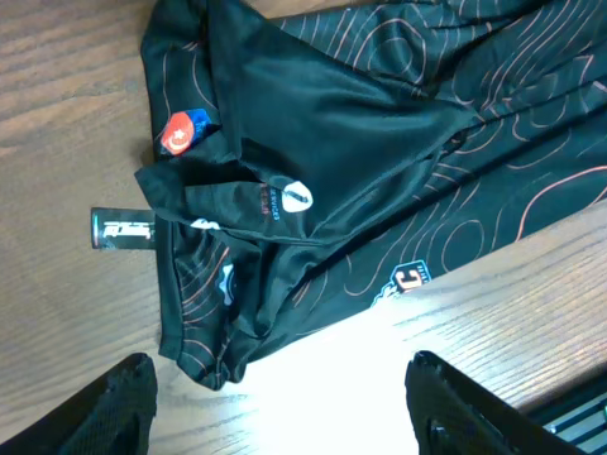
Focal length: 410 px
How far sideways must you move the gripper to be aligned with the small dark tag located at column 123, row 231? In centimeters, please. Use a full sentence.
The left/right gap between the gripper fingers and the small dark tag located at column 123, row 231 measures 12 centimeters left.
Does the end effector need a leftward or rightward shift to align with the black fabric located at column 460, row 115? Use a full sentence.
Horizontally, the black fabric located at column 460, row 115 is offset from the gripper to the right.
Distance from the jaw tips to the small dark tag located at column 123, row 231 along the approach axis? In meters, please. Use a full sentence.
Looking down the gripper's axis, the fingertips are behind the small dark tag located at column 123, row 231 by 0.20 meters.
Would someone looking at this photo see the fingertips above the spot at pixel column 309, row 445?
Yes.
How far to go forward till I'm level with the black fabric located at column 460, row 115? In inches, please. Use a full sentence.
The approach depth from the fingertips to the black fabric located at column 460, row 115 is about 9 inches.
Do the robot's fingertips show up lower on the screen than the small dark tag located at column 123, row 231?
Yes.
